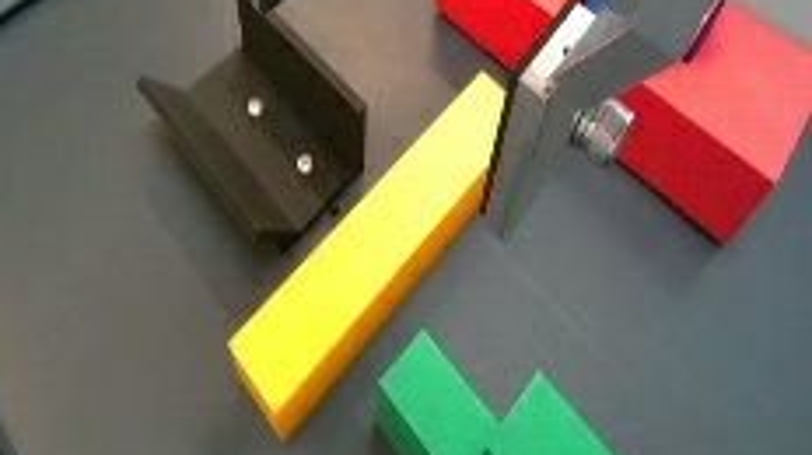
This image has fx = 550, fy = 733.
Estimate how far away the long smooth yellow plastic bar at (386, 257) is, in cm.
28.7
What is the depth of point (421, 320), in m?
0.315
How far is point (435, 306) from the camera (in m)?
0.319
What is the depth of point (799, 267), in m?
0.329
